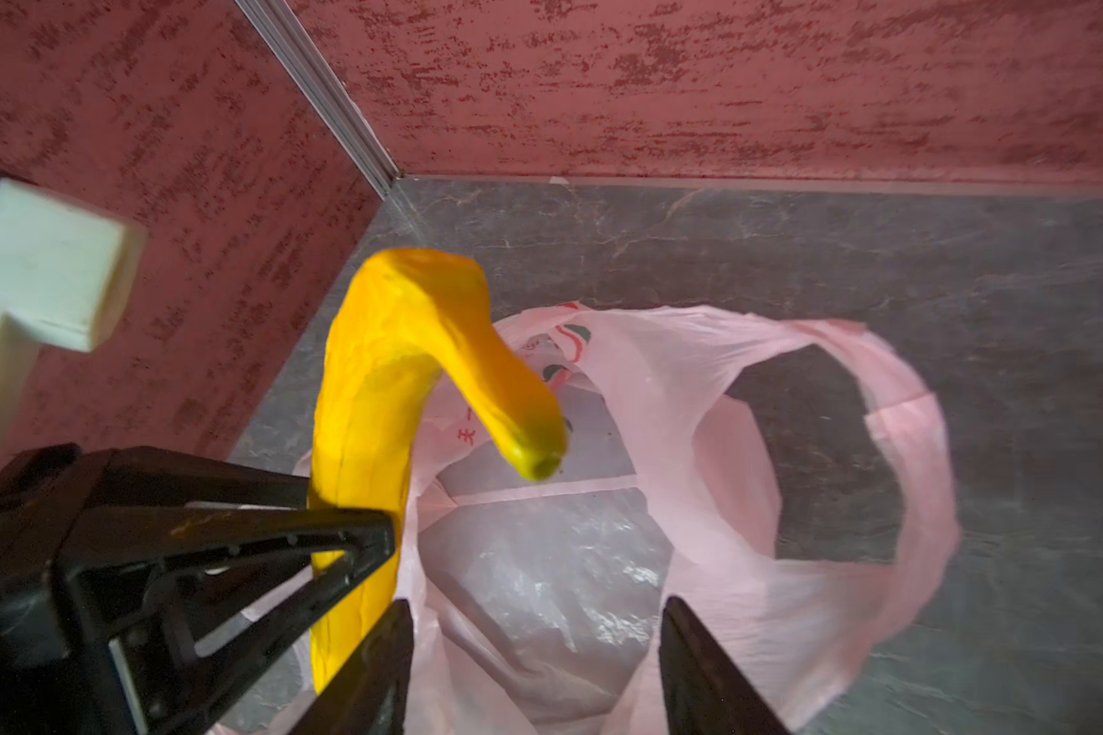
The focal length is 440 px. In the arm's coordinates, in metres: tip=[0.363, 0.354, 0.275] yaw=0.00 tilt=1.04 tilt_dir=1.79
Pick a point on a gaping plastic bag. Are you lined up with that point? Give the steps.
Gaping plastic bag: at (539, 571)
Spot straight below the gripper: (657, 643)
Gap right in the picture ≈ -0.084 m
Gap up in the picture ≈ 0.049 m
Picture right, in the arm's axes = (cos(yaw), sin(yaw)) = (cos(0.00), sin(0.00)) = (1.000, 0.000)
Picture up, in the arm's axes = (-sin(yaw), cos(yaw)) = (0.000, 1.000)
Move = gap right · picture right + gap up · picture up = -0.084 · (1.000, 0.000) + 0.049 · (0.000, 1.000) = (-0.084, 0.049) m
Goal = tip + move = (0.363, 0.354) + (-0.084, 0.049) = (0.279, 0.403) m
Distance to move = √((-0.084)² + 0.049²) = 0.097 m
Lined up (within 0.02 m)? 0.097 ≥ 0.02, so no
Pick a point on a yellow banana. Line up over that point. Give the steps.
Yellow banana: at (414, 325)
Spot straight below the gripper: (657, 643)
Gap right in the picture ≈ -0.009 m
Gap up in the picture ≈ 0.051 m
Picture right, in the arm's axes = (cos(yaw), sin(yaw)) = (cos(0.00), sin(0.00)) = (1.000, 0.000)
Picture up, in the arm's axes = (-sin(yaw), cos(yaw)) = (0.000, 1.000)
Move = gap right · picture right + gap up · picture up = -0.009 · (1.000, 0.000) + 0.051 · (0.000, 1.000) = (-0.009, 0.051) m
Goal = tip + move = (0.363, 0.354) + (-0.009, 0.051) = (0.354, 0.405) m
Distance to move = √((-0.009)² + 0.051²) = 0.052 m
Already lined up (within 0.02 m)? 0.052 ≥ 0.02, so no
